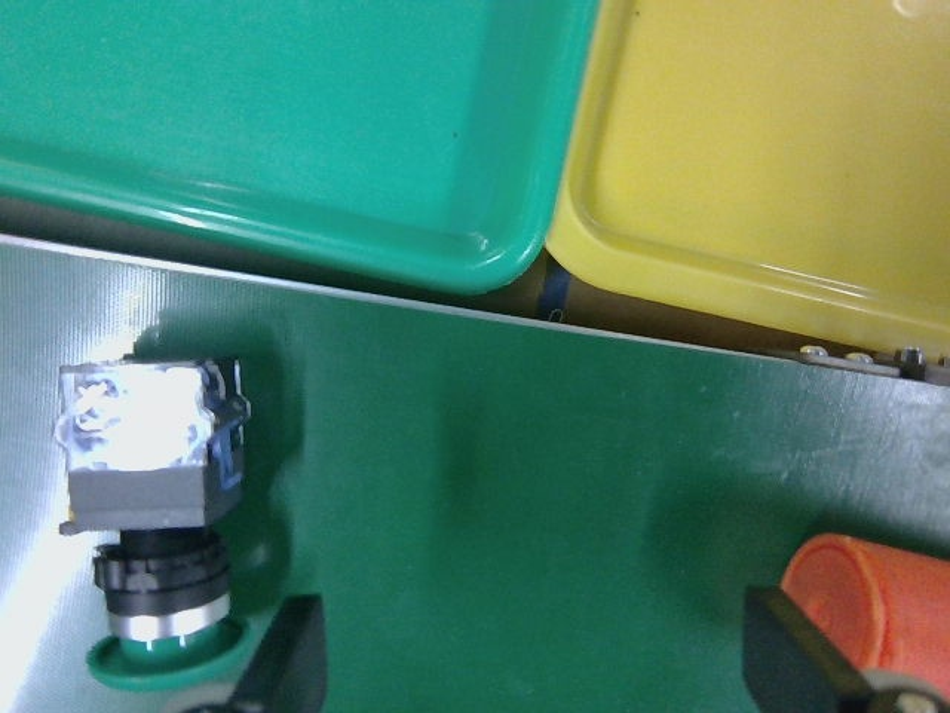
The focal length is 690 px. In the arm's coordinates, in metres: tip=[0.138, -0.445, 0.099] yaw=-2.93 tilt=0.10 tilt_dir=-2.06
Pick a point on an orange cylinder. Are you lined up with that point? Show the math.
Orange cylinder: pixel (876, 597)
Spot straight below the gripper: (513, 561)
Gap right in the picture ~ 0.085 m
Gap up in the picture ~ -0.002 m
Picture right, in the arm's axes = (cos(yaw), sin(yaw)) = (cos(-2.93), sin(-2.93)) = (-0.978, -0.210)
Picture up, in the arm's axes = (-sin(yaw), cos(yaw)) = (0.210, -0.978)
Move = gap right * picture right + gap up * picture up = 0.085 * (-0.978, -0.210) + (-0.002) * (0.210, -0.978) = (-0.084, -0.016) m
Target = tip + move = (0.138, -0.445) + (-0.084, -0.016) = (0.054, -0.461) m
Distance to move = sqrt((-0.084)**2 + (-0.016)**2) = 0.086 m
Lined up (within 0.02 m)? 0.086 >= 0.02, so no
